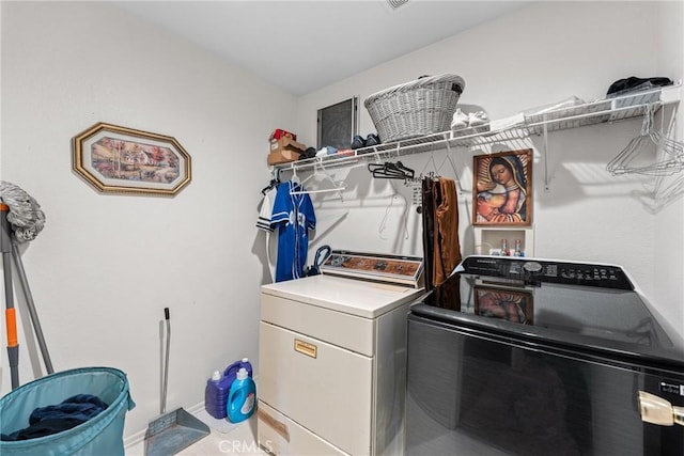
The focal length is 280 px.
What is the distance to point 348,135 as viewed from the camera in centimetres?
224

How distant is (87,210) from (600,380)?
2235 mm

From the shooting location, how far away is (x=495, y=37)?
1.62 metres

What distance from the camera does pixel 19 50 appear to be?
131cm

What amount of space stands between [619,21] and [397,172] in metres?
1.21

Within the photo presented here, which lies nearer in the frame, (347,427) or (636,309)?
(636,309)

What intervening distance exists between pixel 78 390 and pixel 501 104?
105 inches

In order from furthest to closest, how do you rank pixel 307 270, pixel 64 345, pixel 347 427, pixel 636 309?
1. pixel 307 270
2. pixel 64 345
3. pixel 347 427
4. pixel 636 309

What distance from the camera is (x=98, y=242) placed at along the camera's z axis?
1549 mm

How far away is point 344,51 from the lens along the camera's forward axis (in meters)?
1.94

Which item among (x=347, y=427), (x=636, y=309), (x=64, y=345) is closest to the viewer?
(x=636, y=309)

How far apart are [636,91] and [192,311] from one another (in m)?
2.60

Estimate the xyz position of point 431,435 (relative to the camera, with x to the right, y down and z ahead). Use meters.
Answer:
(0.31, 0.72, 0.96)

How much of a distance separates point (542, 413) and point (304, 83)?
8.38 ft

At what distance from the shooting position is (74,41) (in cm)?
145

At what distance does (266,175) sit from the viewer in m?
2.39

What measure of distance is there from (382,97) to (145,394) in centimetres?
228

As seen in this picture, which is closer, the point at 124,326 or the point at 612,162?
the point at 612,162

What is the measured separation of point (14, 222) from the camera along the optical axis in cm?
122

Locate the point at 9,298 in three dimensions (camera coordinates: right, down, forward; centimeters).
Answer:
(-147, 31, 122)

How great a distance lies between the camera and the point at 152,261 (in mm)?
1756

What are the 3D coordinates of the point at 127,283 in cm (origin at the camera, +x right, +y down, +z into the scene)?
(-128, 33, 166)
